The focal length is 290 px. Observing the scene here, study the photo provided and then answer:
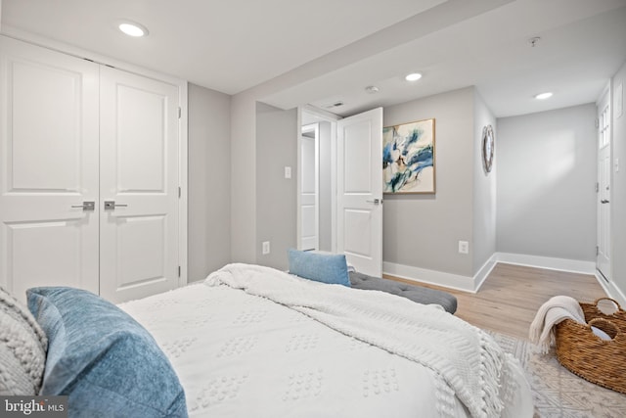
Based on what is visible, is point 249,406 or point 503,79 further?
point 503,79

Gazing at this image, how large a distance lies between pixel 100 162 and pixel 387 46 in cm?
244

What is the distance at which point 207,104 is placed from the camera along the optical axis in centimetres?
314

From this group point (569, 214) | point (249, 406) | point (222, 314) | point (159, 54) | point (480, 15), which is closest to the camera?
point (249, 406)

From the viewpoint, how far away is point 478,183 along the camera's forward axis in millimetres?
3533

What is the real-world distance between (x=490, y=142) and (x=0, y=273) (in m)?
5.32

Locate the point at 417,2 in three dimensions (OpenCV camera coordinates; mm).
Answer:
(628, -1245, 1765)

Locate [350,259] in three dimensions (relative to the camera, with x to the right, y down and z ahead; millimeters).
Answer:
(527, 712, 4094)

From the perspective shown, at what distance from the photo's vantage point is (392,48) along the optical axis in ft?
6.60

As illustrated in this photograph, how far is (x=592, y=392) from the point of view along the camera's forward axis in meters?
1.61

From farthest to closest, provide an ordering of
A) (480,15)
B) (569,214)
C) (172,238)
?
(569,214)
(172,238)
(480,15)

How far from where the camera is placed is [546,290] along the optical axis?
336 centimetres

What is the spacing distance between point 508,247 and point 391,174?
247 centimetres

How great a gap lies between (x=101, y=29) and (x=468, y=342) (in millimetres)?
2865

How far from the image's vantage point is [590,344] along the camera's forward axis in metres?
1.71

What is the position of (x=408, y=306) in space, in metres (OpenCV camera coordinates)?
(0.40, 0.41, 1.22)

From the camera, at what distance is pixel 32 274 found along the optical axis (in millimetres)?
2150

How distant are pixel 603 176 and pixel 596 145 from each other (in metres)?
0.73

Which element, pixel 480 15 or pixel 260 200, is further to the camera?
pixel 260 200

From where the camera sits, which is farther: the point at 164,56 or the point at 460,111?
the point at 460,111

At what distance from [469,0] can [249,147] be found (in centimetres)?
221

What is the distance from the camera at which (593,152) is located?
158 inches

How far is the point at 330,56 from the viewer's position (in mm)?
2375
